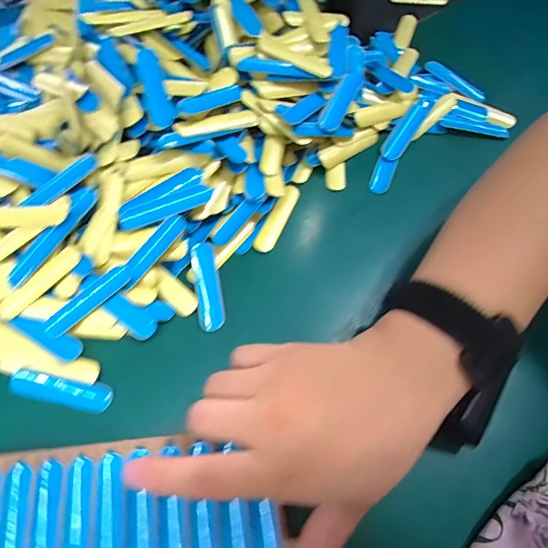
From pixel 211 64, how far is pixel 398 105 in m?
0.169

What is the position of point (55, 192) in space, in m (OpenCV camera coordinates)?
(-0.148, -0.055, 0.269)

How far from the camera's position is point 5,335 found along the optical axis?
0.808 ft

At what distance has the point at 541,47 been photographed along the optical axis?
641 mm

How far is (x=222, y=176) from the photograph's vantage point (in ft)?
0.959

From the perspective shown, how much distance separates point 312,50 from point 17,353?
1.014ft

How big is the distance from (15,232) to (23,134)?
3.32 inches

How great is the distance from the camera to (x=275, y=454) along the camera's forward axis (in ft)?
0.567

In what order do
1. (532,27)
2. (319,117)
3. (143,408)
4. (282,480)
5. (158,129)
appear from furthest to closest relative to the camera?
(532,27)
(319,117)
(158,129)
(143,408)
(282,480)

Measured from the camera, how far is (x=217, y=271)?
0.912 ft

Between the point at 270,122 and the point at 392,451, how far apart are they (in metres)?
0.232

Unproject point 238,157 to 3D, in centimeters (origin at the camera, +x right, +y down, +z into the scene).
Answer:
(-2.5, -8.2, 28.0)

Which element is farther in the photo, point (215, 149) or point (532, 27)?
point (532, 27)

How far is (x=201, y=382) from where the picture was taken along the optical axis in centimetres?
25.9

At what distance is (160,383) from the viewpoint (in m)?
0.257

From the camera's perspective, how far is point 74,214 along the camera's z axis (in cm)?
26.2

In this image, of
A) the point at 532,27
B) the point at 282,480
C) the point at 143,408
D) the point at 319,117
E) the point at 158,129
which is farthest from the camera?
the point at 532,27

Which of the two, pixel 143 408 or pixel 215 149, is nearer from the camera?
pixel 143 408

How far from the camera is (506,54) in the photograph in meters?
0.644

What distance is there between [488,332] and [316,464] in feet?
0.331

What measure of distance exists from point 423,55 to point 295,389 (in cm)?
64.5

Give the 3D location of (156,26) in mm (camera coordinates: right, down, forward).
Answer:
(-90, -188, 301)

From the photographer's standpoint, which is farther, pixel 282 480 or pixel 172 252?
pixel 172 252
